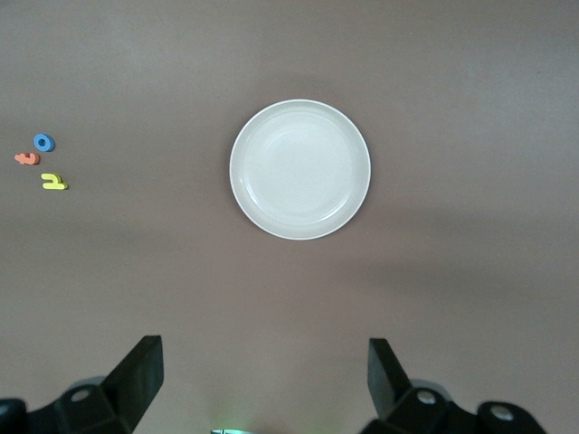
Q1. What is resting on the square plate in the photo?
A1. The plate is round rather than square, and nothing is resting on it.

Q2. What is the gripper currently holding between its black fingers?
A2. Nothing.

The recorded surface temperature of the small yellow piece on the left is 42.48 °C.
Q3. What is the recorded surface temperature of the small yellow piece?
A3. The recorded surface temperature of the yellow piece is 42.48 °C.

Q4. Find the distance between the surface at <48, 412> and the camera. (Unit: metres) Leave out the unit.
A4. 0.103

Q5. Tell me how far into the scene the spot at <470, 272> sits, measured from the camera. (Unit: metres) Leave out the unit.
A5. 0.547

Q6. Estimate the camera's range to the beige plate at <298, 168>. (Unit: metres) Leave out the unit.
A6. 0.512

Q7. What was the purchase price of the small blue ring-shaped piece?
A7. The photo cannot show that.

